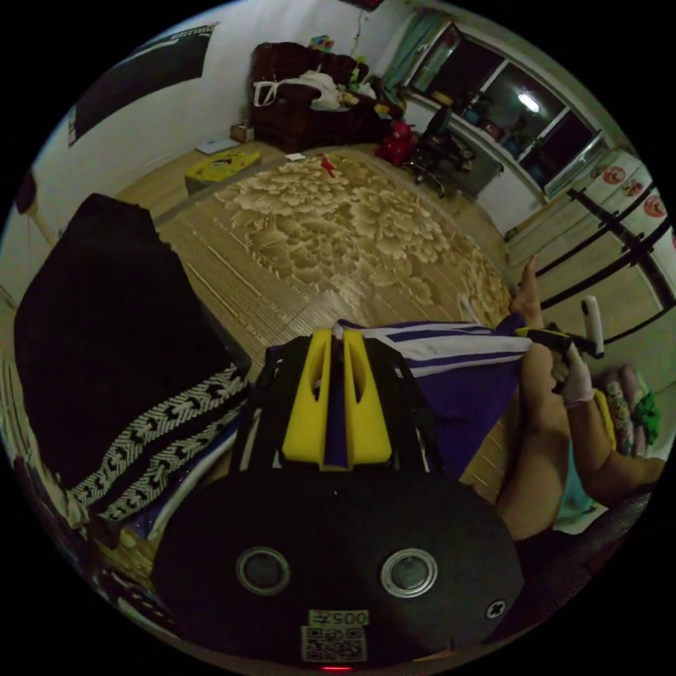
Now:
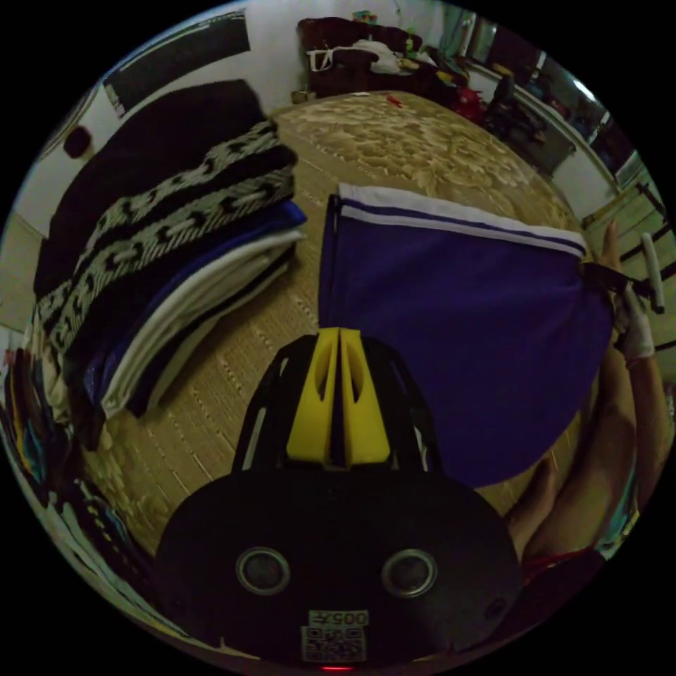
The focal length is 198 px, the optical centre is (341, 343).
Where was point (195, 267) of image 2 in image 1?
[205, 459]
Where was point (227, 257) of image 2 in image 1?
[224, 448]
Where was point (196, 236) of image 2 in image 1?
[203, 449]
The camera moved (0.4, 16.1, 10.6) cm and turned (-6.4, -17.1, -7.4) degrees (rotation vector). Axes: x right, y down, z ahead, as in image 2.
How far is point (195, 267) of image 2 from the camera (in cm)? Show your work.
Same point in image 1: (205, 459)
Lens distortion: too large to triangulate
Depth ≈ 13.1 cm
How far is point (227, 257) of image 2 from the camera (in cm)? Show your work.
Same point in image 1: (224, 448)
Lens distortion: too large to triangulate
Depth ≈ 14.1 cm
